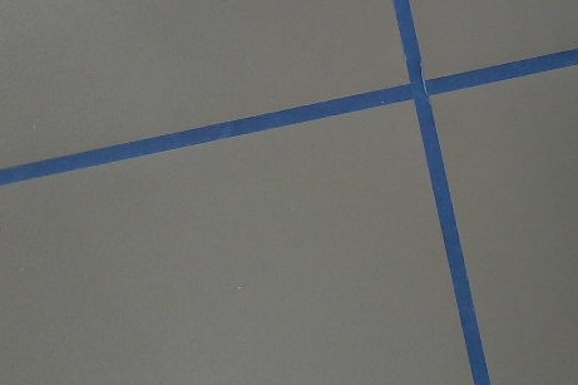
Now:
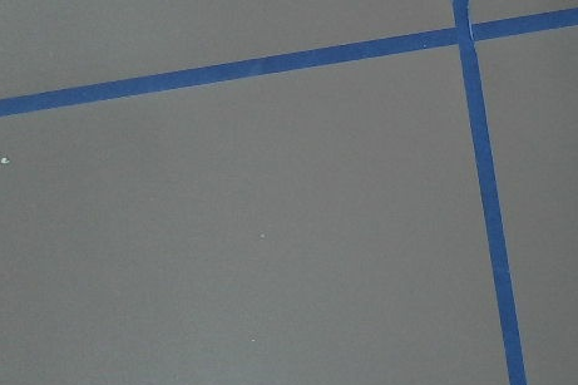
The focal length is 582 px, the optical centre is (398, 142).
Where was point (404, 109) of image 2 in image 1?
[366, 162]
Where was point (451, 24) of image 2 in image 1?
[406, 81]
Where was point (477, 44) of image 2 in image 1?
[430, 98]
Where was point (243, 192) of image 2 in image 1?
[219, 248]
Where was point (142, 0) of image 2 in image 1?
[118, 73]
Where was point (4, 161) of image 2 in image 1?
out of view
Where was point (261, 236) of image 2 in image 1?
[238, 289]
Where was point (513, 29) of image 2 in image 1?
[464, 82]
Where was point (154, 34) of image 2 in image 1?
[130, 104]
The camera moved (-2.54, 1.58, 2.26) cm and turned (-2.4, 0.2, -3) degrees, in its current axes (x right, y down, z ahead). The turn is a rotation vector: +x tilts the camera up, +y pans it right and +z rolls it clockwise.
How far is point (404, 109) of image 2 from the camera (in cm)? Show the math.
Match in image 1: (366, 162)
Lens distortion: small
Without the rotation = (366, 162) rotated by (2.4, -0.2, 3) degrees = (364, 136)
Disparity in x = 364 - 404 = -40 px
Pixels from centre = 364 - 398 = -34 px
Depth = (focal length · move right - pixels from centre · move ahead) / disparity = (582 · (-2.54) - (-34) · 2.26) / (-40) = (-1478.28 - (-76.84)) / (-40) = -1401.44 / (-40) = 35.0 cm
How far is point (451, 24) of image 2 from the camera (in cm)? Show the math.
Match in image 1: (406, 81)
Lens distortion: small
Without the rotation = (406, 81) rotated by (2.4, -0.2, 3) degrees = (408, 57)
Disparity in x = 408 - 451 = -43 px
Pixels from centre = 408 - 398 = 10 px
Depth = (focal length · move right - pixels from centre · move ahead) / disparity = (582 · (-2.54) - 10 · 2.26) / (-43) = (-1478.28 - 22.6) / (-43) = -1500.88 / (-43) = 34.9 cm
